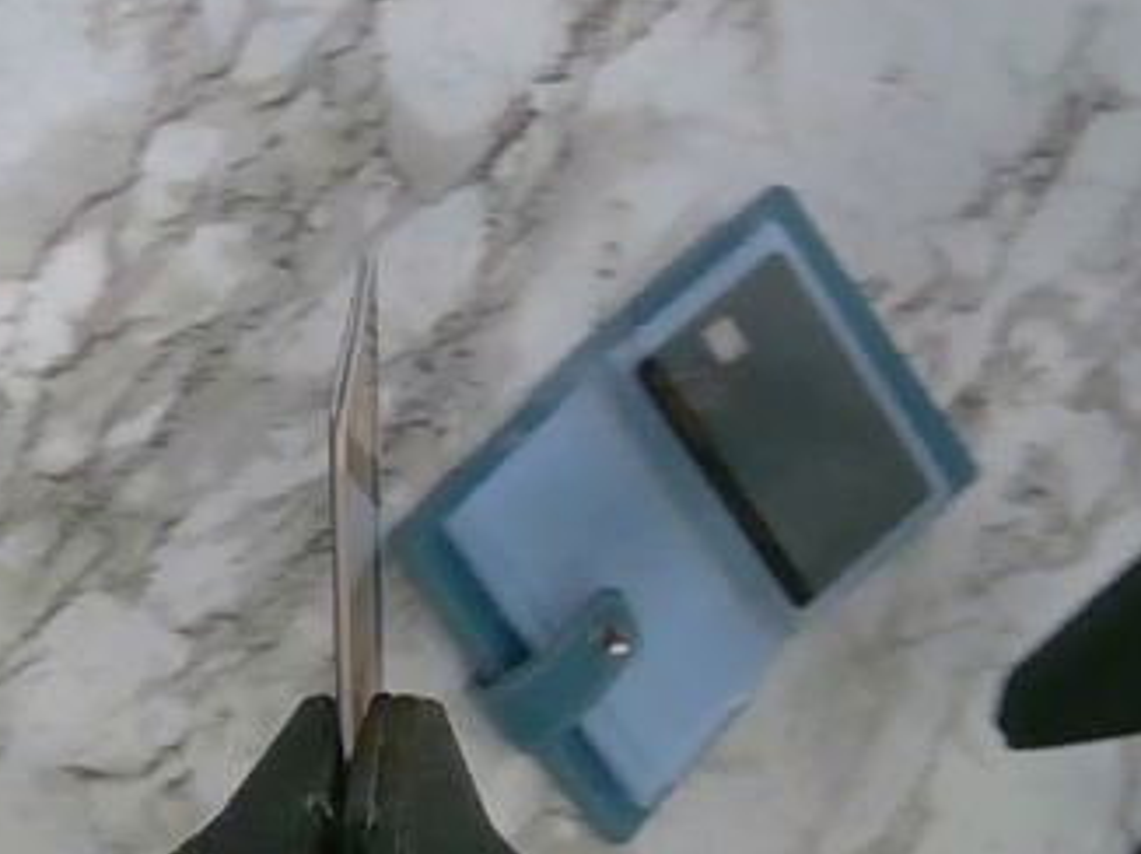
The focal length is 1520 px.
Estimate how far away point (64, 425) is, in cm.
33.5
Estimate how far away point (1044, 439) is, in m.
0.50
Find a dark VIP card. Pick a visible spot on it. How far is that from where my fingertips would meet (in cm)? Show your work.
Where the fingertips would meet: pixel (359, 730), depth ≈ 14.9 cm
Dark VIP card: pixel (754, 379), depth ≈ 40.9 cm
Ahead = object depth - fingertip depth = 40.9 - 14.9 = 26.0 cm
Right of the fingertips ≈ 9.3 cm
Down from the fingertips ≈ -6.2 cm
Distance = sqrt(ahead^2 + right^2 + down^2) = sqrt(26.0^2 + 9.3^2 + (-6.2)^2) = 28.3 cm
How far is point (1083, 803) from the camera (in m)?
0.49
